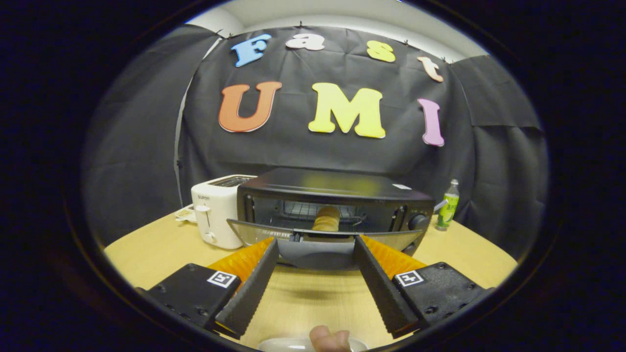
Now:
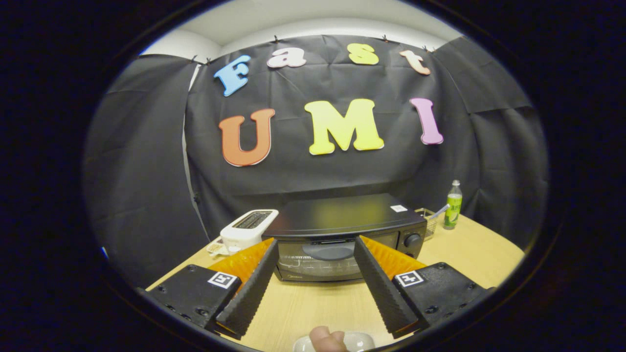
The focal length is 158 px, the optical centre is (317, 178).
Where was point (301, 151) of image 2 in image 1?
[300, 126]
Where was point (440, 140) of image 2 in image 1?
[441, 142]
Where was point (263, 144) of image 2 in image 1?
[262, 113]
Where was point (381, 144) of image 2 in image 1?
[382, 134]
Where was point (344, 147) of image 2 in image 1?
[345, 130]
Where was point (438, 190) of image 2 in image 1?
[430, 192]
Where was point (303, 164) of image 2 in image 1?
[299, 139]
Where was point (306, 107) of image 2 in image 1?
[314, 86]
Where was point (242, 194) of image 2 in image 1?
[228, 161]
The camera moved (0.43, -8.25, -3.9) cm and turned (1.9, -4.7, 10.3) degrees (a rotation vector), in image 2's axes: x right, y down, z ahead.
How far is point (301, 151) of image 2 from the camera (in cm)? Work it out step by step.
Same point in image 1: (300, 126)
Lens distortion: too large to triangulate
Depth ~ 67.7 cm
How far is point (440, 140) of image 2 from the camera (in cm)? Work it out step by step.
Same point in image 1: (441, 142)
Lens distortion: too large to triangulate
Depth ~ 61.8 cm
